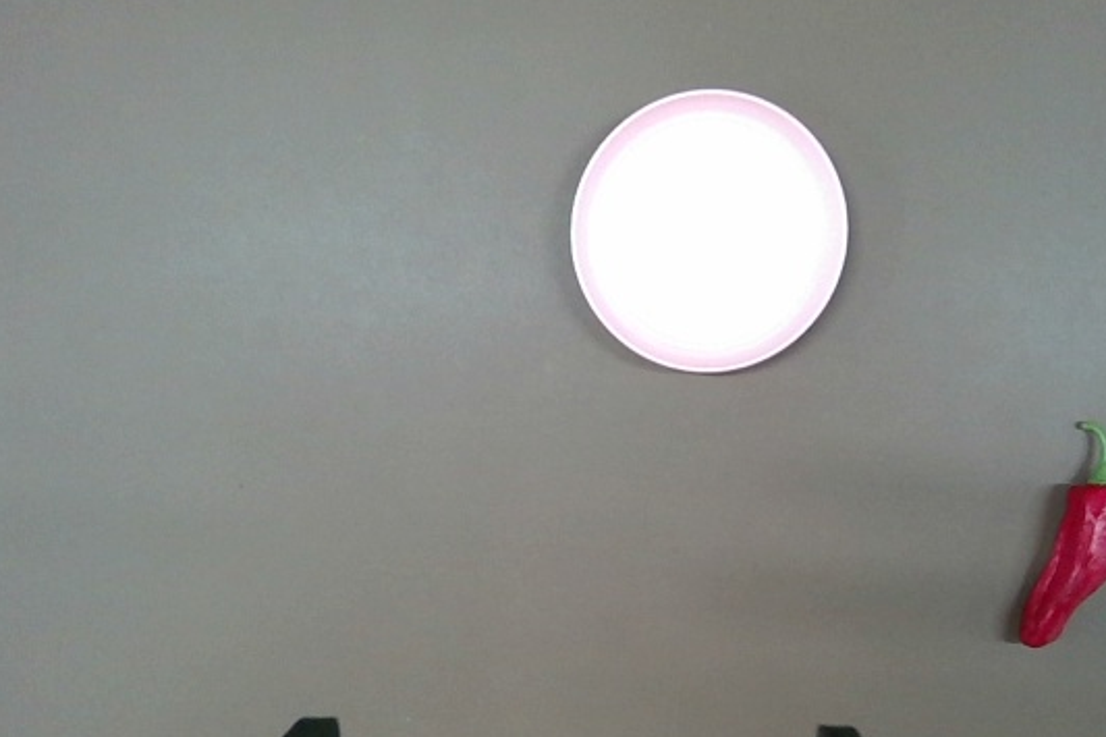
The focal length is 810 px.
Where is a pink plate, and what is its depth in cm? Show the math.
Position in the image: (712, 210)
Endpoints: (610, 330), (808, 131)
Size in the image = sqrt((808 - 610)^2 + (330 - 131)^2) = 281 px
True size ≈ 19.6 cm
Distance = focal length * true size / size in the image = 810 * 19.6 / 281 = 56.5 cm
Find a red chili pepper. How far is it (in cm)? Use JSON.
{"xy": [1094, 522], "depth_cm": 59.0}
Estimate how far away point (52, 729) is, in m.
0.682
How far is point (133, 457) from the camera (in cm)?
64.4
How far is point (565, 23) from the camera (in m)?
0.584
